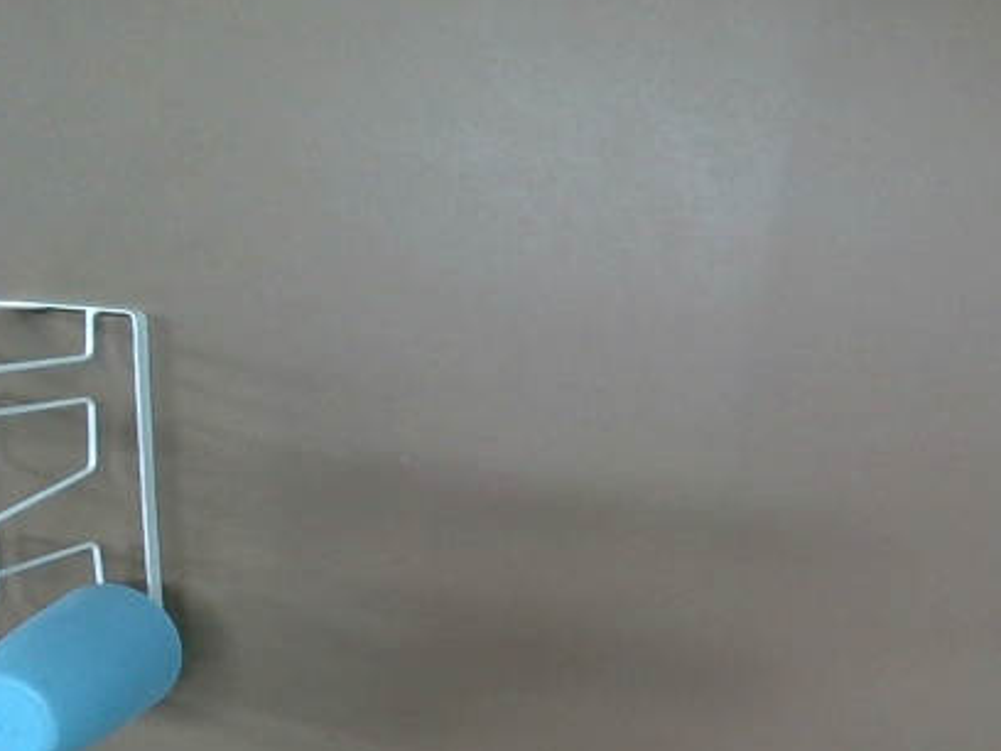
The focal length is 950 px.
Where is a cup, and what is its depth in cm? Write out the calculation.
Position in the image: (65, 681)
Edges: (21, 624), (98, 740)
Span in the image = √((98 − 21)² + (740 − 624)²) = 139 px
True span ≈ 7.0 cm
Depth = focal length × true span / span in the image = 950 × 7.0 / 139 = 47.8 cm
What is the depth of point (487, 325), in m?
0.553
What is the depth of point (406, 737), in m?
0.615
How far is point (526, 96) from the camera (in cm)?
52.3
